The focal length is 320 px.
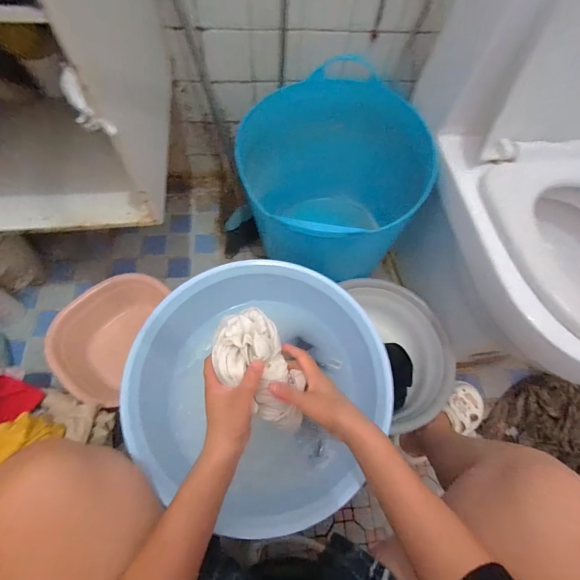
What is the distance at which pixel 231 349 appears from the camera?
387 millimetres

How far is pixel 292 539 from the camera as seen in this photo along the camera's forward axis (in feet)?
2.14

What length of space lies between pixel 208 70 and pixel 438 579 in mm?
978

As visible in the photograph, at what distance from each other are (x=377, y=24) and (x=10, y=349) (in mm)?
1135

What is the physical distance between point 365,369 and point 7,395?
652 millimetres

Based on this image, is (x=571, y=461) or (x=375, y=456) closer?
(x=375, y=456)

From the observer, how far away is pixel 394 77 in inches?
30.69

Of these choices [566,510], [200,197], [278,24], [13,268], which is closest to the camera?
[566,510]

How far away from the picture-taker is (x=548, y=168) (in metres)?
0.62

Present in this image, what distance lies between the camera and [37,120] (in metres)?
0.61

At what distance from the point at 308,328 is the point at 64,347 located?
1.826 ft

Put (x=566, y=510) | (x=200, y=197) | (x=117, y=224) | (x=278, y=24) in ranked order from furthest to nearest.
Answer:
(x=200, y=197) → (x=278, y=24) → (x=117, y=224) → (x=566, y=510)

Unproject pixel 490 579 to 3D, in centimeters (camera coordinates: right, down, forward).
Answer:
(18.8, 27.1, 29.8)

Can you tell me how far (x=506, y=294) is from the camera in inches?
19.97

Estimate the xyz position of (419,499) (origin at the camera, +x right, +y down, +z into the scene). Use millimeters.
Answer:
(128, 207, 315)

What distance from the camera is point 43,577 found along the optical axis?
28.7 cm

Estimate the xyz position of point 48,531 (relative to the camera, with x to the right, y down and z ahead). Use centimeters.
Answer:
(-22.7, 22.6, 29.8)

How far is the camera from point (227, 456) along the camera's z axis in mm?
356

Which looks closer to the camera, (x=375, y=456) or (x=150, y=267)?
(x=375, y=456)

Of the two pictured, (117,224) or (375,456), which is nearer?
(375,456)

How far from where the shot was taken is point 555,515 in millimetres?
326

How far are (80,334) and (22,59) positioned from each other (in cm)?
54.7

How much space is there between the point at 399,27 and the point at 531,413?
3.117 ft
